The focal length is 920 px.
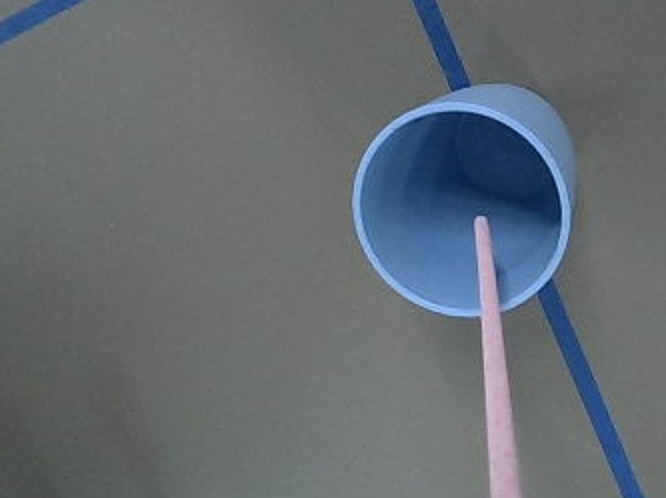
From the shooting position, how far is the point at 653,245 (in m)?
0.406

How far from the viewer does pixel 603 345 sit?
0.431m

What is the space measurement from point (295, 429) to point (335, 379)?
40 millimetres

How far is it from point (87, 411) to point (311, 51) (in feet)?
0.834

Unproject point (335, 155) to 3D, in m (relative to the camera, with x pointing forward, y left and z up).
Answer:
(0.445, -0.001, 0.045)

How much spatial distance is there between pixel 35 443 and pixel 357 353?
0.216m

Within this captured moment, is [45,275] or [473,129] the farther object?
[45,275]

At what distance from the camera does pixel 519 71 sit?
1.313 ft

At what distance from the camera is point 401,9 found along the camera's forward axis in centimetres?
40.9

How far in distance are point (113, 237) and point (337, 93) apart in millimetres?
153

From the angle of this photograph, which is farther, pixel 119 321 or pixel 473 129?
pixel 119 321

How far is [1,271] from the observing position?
1.771ft

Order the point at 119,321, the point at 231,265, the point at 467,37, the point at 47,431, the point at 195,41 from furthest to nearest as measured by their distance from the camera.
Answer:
the point at 47,431 → the point at 119,321 → the point at 231,265 → the point at 195,41 → the point at 467,37

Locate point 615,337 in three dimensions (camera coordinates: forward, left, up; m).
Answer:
(0.428, -0.132, -0.042)

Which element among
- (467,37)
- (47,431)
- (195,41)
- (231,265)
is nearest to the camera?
(467,37)

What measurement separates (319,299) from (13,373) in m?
0.199

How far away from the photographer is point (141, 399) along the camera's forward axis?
53.7 centimetres

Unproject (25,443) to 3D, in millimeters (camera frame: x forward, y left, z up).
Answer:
(578, 178, -112)

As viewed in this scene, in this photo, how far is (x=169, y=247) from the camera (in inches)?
19.54

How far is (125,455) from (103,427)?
0.067 feet

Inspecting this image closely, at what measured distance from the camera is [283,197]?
0.463 m

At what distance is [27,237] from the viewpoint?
1.725 feet

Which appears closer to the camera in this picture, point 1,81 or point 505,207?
point 505,207
